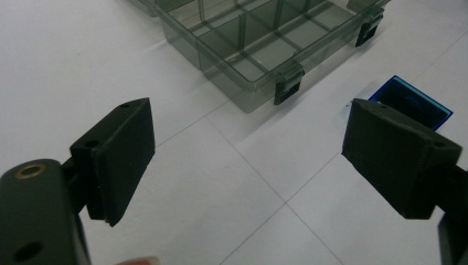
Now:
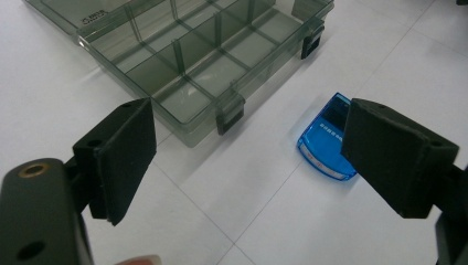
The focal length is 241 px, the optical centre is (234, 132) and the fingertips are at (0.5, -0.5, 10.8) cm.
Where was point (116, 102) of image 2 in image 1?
[179, 69]
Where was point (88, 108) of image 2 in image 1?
[154, 72]
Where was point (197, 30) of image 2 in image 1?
[255, 13]
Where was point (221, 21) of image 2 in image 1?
[283, 4]
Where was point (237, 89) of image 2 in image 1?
[299, 61]
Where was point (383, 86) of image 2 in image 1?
[441, 78]
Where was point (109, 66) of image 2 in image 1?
[183, 32]
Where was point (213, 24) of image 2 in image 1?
[275, 6]
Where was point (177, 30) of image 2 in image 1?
[236, 13]
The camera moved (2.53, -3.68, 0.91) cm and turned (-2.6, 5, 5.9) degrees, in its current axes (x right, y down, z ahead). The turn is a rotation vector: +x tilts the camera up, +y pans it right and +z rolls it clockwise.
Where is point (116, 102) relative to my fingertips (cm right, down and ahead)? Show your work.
Match in image 1: (179, 69)
Lens distortion: small
Without the rotation = (179, 69) rotated by (2.6, -5, -5.9) degrees = (148, 63)
Parallax in y = 63 - 102 = -39 px
Pixels from centre = 63 - 132 = -69 px
Depth = (focal length * move down - pixels from centre * move ahead) / parallax = (241 * (-3.68) - (-69) * 0.91) / (-39) = (-886.88 - (-62.79)) / (-39) = -824.09 / (-39) = 21.1 cm
Right of the camera = (x - centre x) * depth / focal length = (116 - 234) * 21.1 / 241 = -10.3 cm
Down from the camera = (y - centre y) * depth / focal length = (102 - 132) * 21.1 / 241 = -2.6 cm
Offset = (right, down, depth) - fingertips = (-10.3, -2.6, 21.1) - (0.5, -0.5, 10.8) = (-10.8, -2.1, 10.3) cm
Between the fingers? no
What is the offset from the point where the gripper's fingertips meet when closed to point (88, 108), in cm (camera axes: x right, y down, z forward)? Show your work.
Match in image 1: (154, 72)
Lens distortion: small
Without the rotation = (154, 72) rotated by (2.6, -5, -5.9) degrees = (122, 68)
Parallax in y = 68 - 108 = -40 px
Pixels from centre = 68 - 132 = -64 px
Depth = (focal length * move down - pixels from centre * move ahead) / parallax = (241 * (-3.68) - (-64) * 0.91) / (-40) = (-886.88 - (-58.24)) / (-40) = -828.64 / (-40) = 20.7 cm
Right of the camera = (x - centre x) * depth / focal length = (88 - 234) * 20.7 / 241 = -12.5 cm
Down from the camera = (y - centre y) * depth / focal length = (108 - 132) * 20.7 / 241 = -2.1 cm
Offset = (right, down, depth) - fingertips = (-12.5, -2.1, 20.7) - (0.5, -0.5, 10.8) = (-13.0, -1.6, 9.9) cm
Between the fingers? no
